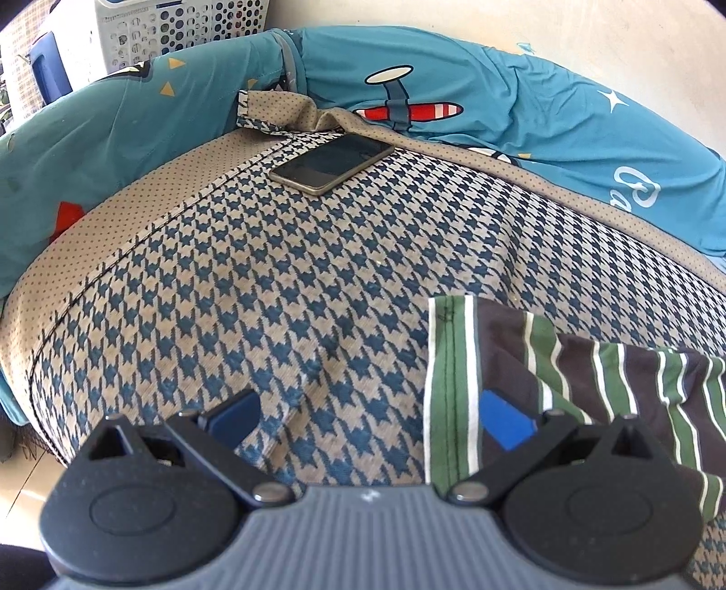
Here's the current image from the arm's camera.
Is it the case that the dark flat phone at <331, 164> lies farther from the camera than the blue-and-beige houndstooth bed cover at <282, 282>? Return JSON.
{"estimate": true}
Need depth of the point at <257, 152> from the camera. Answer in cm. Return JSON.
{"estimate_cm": 39.7}
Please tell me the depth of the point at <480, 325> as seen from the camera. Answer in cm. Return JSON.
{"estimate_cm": 22.3}
